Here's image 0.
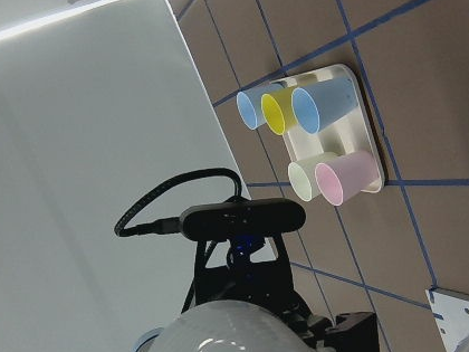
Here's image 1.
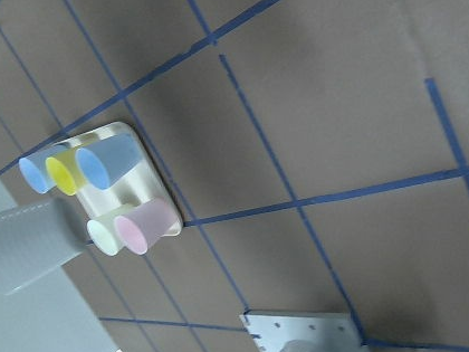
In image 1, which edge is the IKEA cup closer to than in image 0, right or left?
left
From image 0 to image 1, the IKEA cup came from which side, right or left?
right
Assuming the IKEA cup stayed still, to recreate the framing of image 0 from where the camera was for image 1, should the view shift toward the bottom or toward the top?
toward the bottom
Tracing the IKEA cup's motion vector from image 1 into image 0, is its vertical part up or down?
up
